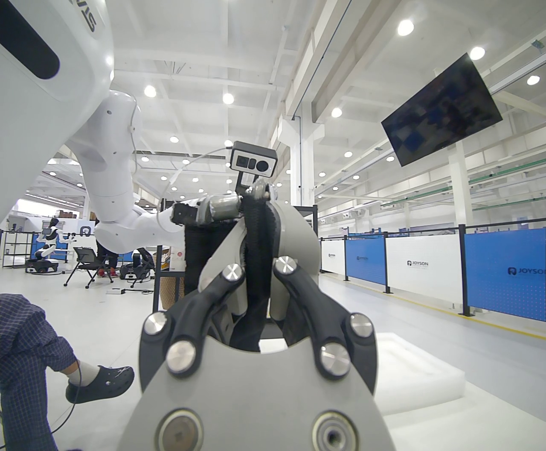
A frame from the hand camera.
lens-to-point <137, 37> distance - 3.2 metres
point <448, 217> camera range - 4.0 metres
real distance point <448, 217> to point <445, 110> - 2.5 metres
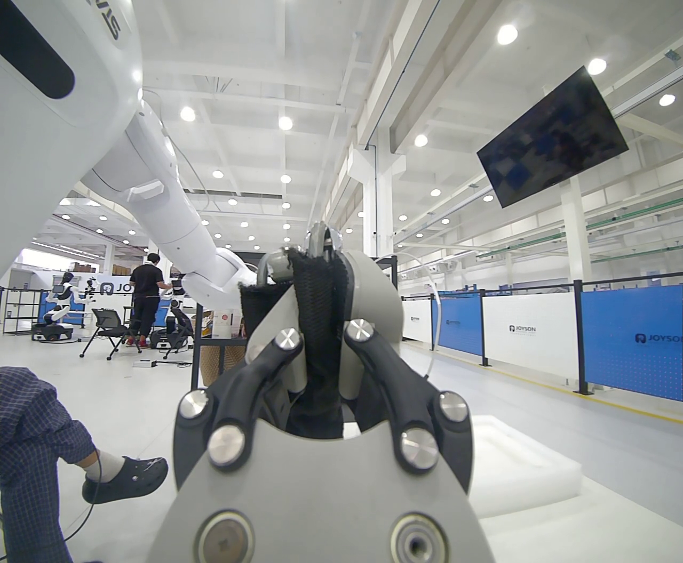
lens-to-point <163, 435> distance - 1.5 metres
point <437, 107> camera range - 3.5 metres
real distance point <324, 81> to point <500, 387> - 4.6 metres
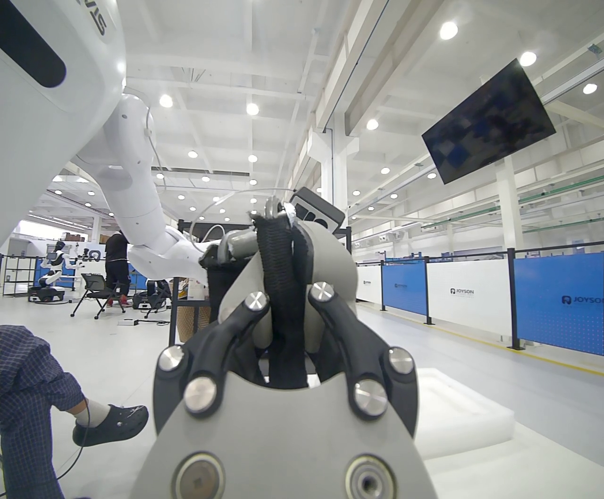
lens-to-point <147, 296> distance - 3.7 metres
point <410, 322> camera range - 3.7 metres
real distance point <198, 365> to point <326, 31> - 4.4 metres
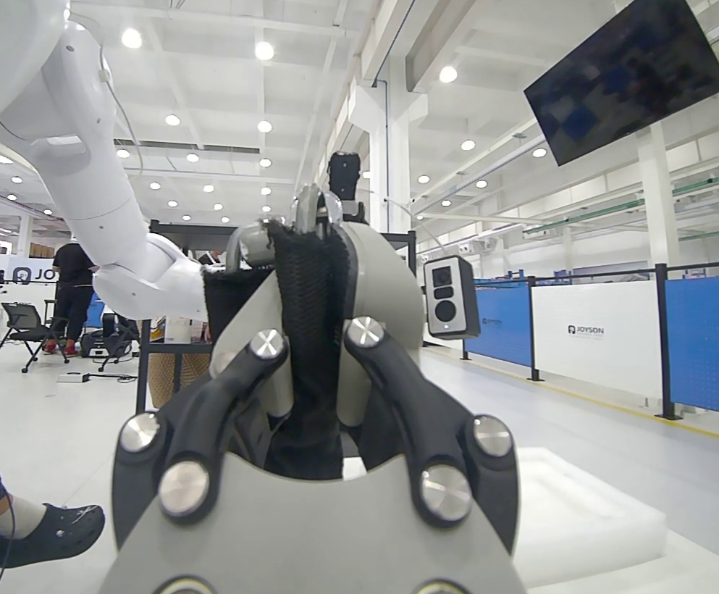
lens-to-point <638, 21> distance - 2.3 metres
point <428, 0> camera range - 3.4 metres
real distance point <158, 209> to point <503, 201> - 6.0 metres
